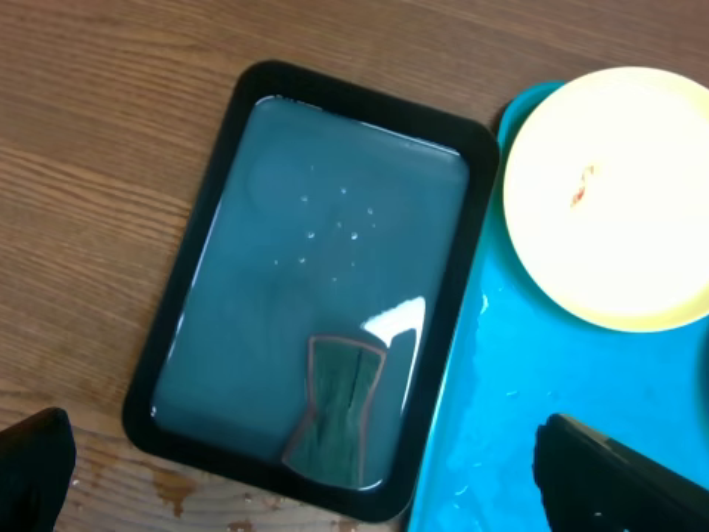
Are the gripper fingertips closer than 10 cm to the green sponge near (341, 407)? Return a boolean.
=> false
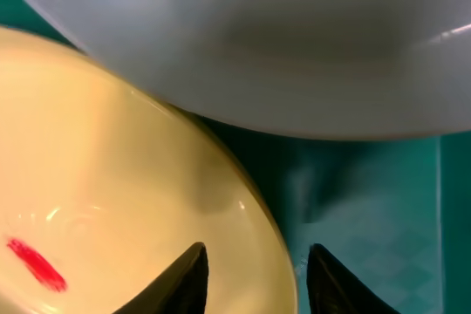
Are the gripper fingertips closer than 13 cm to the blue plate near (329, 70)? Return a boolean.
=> true
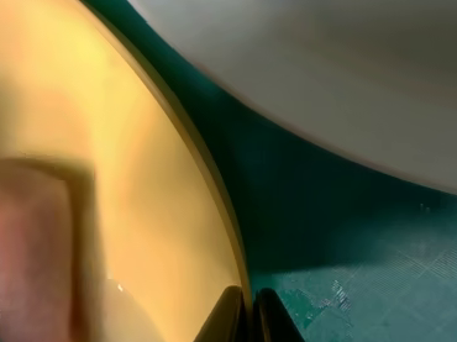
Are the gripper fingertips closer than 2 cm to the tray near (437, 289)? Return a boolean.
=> false
